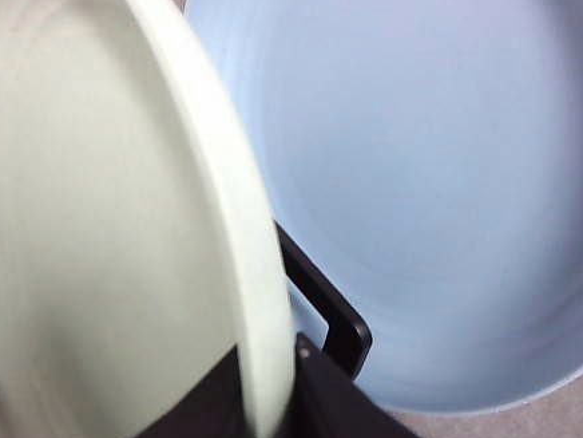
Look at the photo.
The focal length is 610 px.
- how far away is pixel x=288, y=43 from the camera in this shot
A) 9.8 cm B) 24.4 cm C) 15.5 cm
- B
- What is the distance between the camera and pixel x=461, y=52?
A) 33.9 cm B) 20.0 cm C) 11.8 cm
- B
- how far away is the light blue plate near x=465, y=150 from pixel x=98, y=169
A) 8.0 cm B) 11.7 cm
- B
